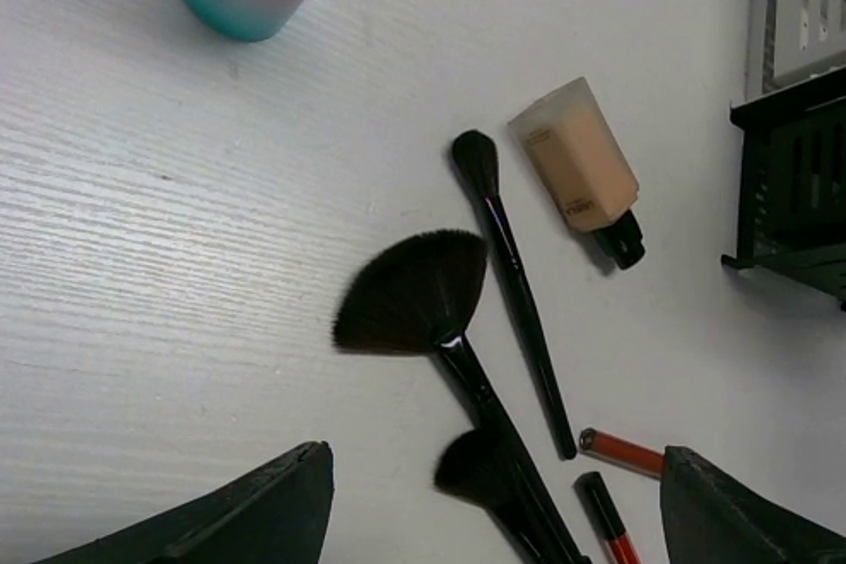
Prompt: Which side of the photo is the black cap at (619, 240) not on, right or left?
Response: Left.

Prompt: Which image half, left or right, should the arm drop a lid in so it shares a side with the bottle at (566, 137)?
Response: Right.

